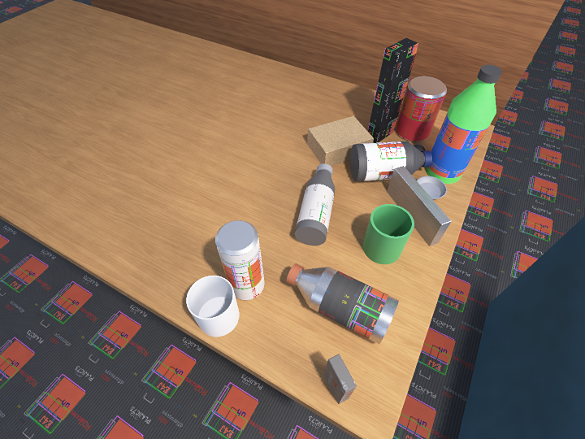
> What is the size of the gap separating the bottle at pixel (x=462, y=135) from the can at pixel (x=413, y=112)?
52 mm
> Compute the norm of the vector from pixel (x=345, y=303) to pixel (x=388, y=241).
117 mm
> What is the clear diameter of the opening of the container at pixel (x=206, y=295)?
58 mm
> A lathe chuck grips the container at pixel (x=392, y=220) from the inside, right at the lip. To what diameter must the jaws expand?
57 mm
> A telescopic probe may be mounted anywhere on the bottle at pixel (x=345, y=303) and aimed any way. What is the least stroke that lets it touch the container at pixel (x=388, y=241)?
65 mm
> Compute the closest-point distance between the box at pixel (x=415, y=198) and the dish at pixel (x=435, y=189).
27 mm
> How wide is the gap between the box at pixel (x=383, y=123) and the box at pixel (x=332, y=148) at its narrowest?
19 mm
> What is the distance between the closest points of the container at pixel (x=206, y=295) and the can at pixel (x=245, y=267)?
5 mm
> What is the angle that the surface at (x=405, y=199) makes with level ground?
90°
